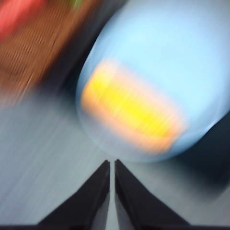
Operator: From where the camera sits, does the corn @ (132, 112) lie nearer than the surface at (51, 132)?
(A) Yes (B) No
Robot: A
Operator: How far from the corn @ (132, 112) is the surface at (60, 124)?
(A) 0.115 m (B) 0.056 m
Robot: A
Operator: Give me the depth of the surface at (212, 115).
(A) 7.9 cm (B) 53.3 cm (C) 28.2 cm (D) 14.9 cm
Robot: C
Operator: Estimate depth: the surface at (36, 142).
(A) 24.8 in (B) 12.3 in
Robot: B
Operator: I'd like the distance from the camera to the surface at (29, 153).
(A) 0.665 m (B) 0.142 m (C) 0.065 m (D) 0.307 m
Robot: D
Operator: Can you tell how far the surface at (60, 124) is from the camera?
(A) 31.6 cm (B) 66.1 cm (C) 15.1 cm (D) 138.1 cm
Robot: A
